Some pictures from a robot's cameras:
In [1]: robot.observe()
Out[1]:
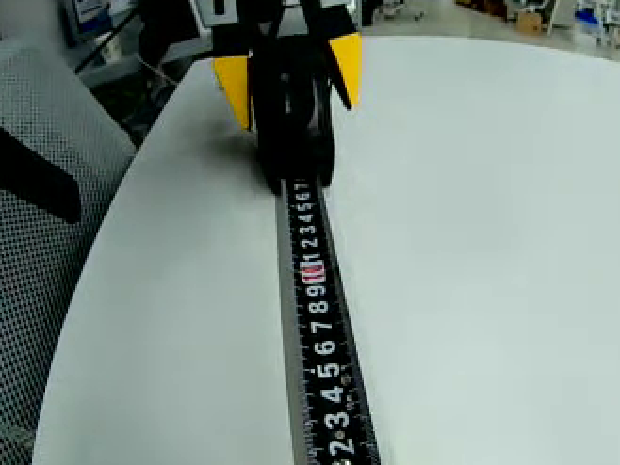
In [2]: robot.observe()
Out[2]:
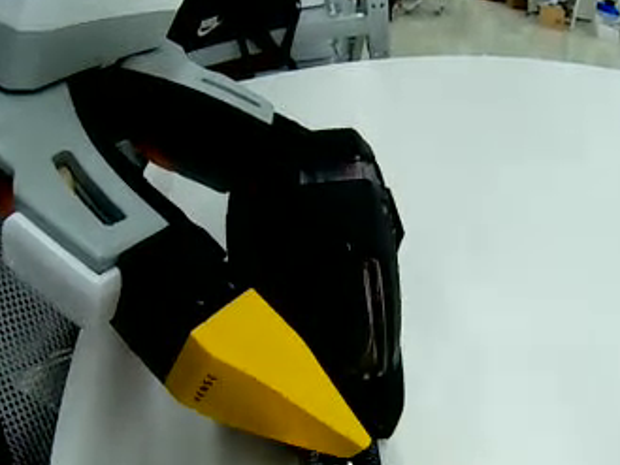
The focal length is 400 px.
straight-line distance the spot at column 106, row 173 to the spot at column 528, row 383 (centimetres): 16.3
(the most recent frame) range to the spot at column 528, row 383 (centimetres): 13.2
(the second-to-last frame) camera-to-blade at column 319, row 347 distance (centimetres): 14.9
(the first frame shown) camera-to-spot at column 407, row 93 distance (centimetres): 33.8
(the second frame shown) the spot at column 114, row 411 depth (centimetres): 15.2
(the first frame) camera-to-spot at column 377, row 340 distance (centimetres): 15.8
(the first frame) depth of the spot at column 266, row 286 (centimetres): 18.6
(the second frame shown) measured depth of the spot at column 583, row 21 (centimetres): 312.0
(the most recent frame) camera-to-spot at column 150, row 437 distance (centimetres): 14.1
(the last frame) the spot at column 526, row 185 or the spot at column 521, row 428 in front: spot at column 521, row 428
